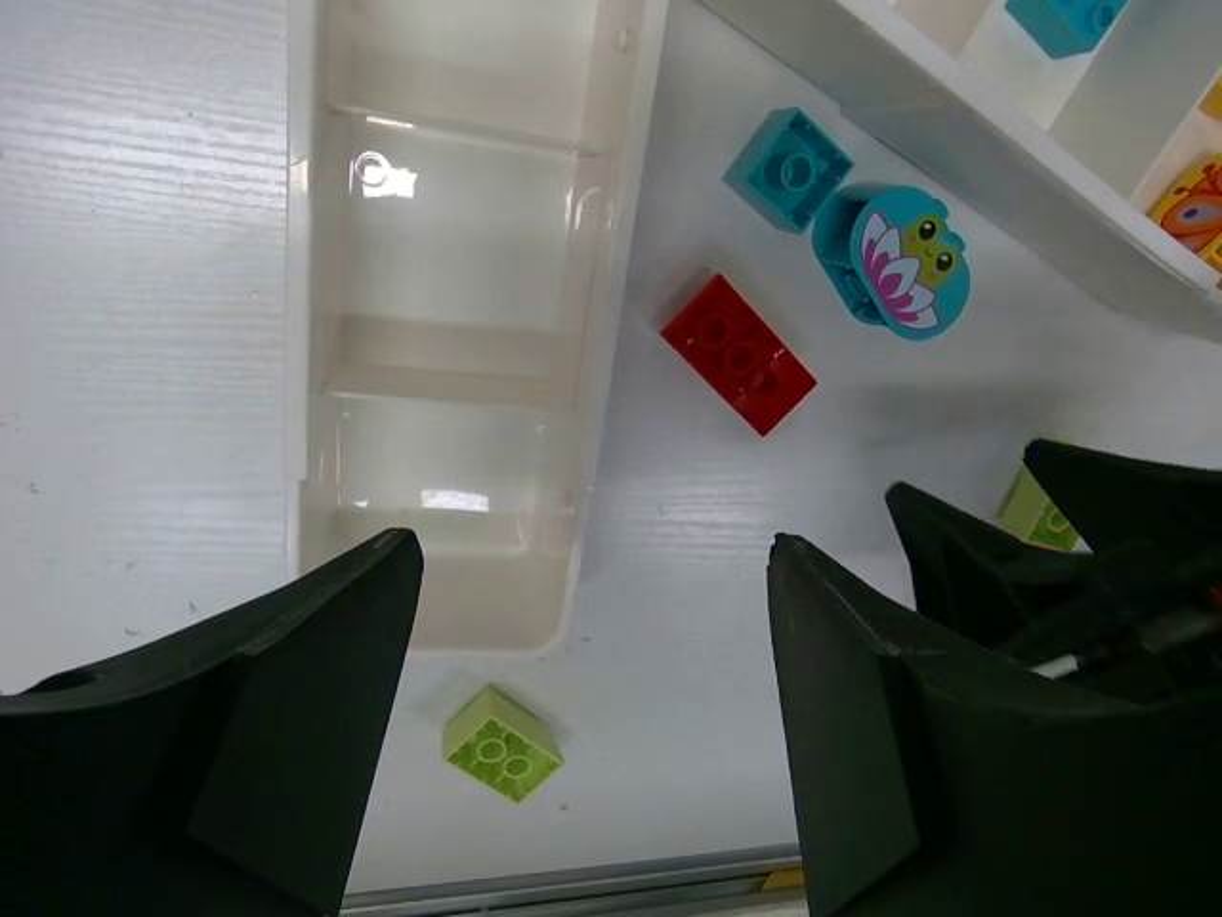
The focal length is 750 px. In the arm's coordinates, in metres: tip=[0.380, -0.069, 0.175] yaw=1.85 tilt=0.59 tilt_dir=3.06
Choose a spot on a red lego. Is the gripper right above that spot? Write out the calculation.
Red lego: at (718, 333)
Spot straight below the gripper: (505, 378)
Error right in the image ≈ 0.081 m
Error up in the image ≈ 0.018 m
Image right, in the arm's axes = (cos(yaw), sin(yaw)) = (cos(1.85), sin(1.85)) = (-0.276, 0.961)
Image up, in the arm's axes = (-sin(yaw), cos(yaw)) = (-0.961, -0.276)
Move = error right × image right + error up × image up = 0.081 × (-0.276, 0.961) + 0.018 × (-0.961, -0.276) = (-0.040, 0.073) m
Target = tip + move = (0.380, -0.069) + (-0.040, 0.073) = (0.340, 0.004) m
Length of the move = √((-0.040)² + 0.073²) = 0.083 m
Lined up (within 0.02 m)? 0.083 ≥ 0.02, so no
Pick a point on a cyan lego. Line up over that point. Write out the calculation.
Cyan lego: at (791, 167)
Spot straight below the gripper: (505, 378)
Error right in the image ≈ 0.109 m
Error up in the image ≈ 0.079 m
Image right, in the arm's axes = (cos(yaw), sin(yaw)) = (cos(1.85), sin(1.85)) = (-0.276, 0.961)
Image up, in the arm's axes = (-sin(yaw), cos(yaw)) = (-0.961, -0.276)
Move = error right × image right + error up × image up = 0.109 × (-0.276, 0.961) + 0.079 × (-0.961, -0.276) = (-0.106, 0.083) m
Target = tip + move = (0.380, -0.069) + (-0.106, 0.083) = (0.274, 0.014) m
Length of the move = √((-0.106)² + 0.083²) = 0.135 m
Lined up to begin with (within 0.02 m)? 0.135 ≥ 0.02, so no
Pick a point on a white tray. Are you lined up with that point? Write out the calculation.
White tray: at (468, 132)
Spot straight below the gripper: (505, 378)
Error right in the image ≈ -0.010 m
Error up in the image ≈ 0.088 m
Image right, in the arm's axes = (cos(yaw), sin(yaw)) = (cos(1.85), sin(1.85)) = (-0.276, 0.961)
Image up, in the arm's axes = (-sin(yaw), cos(yaw)) = (-0.961, -0.276)
Move = error right × image right + error up × image up = -0.010 × (-0.276, 0.961) + 0.088 × (-0.961, -0.276) = (-0.082, -0.034) m
Target = tip + move = (0.380, -0.069) + (-0.082, -0.034) = (0.298, -0.103) m
Length of the move = √((-0.082)² + (-0.034)²) = 0.089 m
Lined up (within 0.02 m)? 0.089 ≥ 0.02, so no
